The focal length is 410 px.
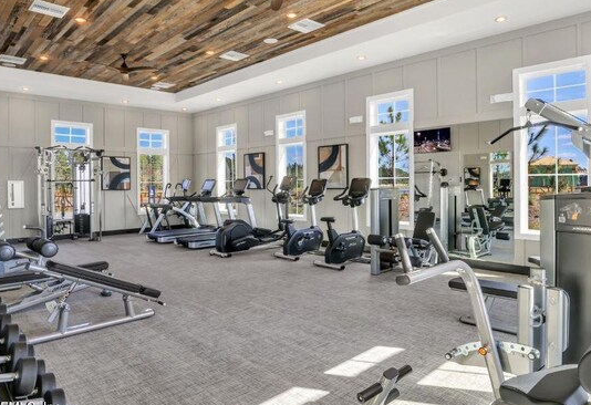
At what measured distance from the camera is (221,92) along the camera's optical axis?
9558mm

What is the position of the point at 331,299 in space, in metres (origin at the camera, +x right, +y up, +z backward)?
(0.39, -1.06, -4.59)

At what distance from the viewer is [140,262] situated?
22.3ft

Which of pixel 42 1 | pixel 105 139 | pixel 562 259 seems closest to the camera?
pixel 562 259

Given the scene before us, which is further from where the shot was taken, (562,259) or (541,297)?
(562,259)

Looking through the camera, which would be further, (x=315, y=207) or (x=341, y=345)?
(x=315, y=207)

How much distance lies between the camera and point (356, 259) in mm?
6663

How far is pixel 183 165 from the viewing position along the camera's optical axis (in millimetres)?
12062

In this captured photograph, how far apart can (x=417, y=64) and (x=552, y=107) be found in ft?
12.1

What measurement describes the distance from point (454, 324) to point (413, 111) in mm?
4182

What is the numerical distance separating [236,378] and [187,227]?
28.2 feet

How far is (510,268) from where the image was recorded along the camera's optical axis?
5903mm

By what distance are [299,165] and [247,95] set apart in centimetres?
230

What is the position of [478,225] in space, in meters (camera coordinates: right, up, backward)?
(2.72, -0.33, -6.21)

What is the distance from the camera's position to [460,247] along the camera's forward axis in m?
6.36

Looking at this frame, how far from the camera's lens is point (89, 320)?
155 inches

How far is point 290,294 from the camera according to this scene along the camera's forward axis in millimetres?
4784

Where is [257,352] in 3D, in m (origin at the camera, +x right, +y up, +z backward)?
(-0.29, -1.13, -3.17)

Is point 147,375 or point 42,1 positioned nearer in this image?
point 147,375

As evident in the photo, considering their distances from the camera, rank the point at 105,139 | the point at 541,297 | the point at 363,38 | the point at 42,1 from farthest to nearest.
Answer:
the point at 105,139, the point at 363,38, the point at 42,1, the point at 541,297

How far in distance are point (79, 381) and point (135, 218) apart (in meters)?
8.96

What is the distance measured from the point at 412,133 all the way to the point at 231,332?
4.81 m

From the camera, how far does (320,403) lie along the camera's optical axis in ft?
8.07
